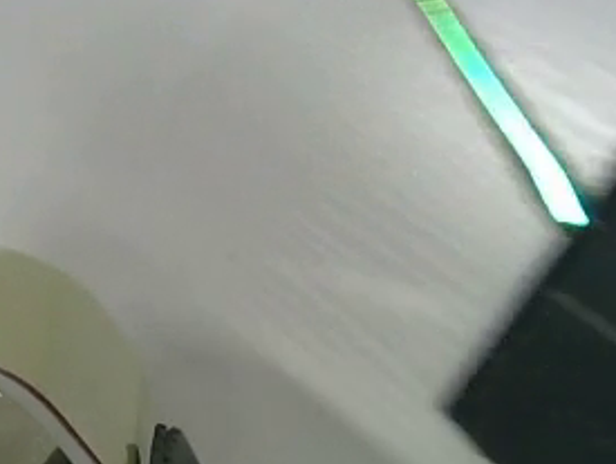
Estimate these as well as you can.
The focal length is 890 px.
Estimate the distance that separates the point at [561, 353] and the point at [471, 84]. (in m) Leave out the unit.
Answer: 0.074
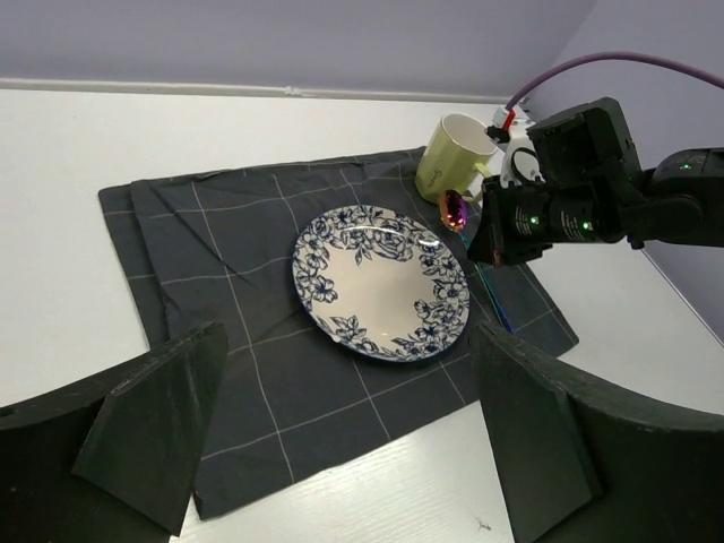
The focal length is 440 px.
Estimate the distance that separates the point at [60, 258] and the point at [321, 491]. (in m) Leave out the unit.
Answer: 0.326
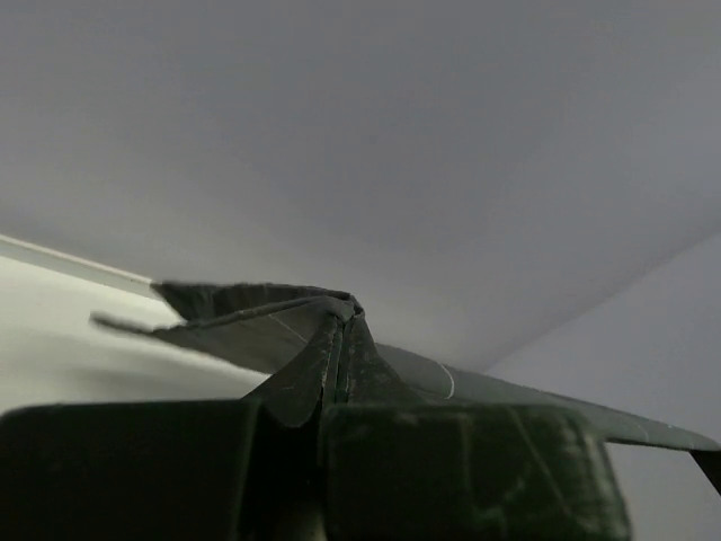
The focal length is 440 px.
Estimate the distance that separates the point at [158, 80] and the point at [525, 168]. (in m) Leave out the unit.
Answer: 0.431
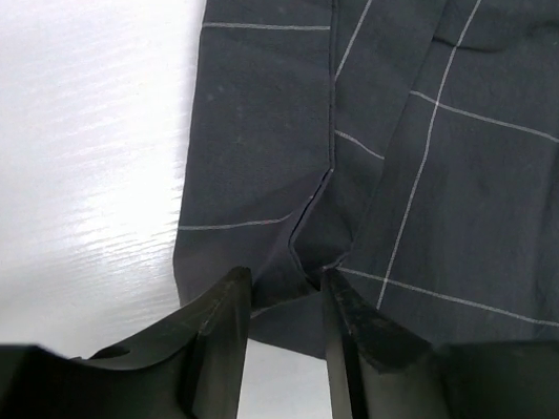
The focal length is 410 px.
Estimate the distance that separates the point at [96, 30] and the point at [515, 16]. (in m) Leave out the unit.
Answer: 0.190
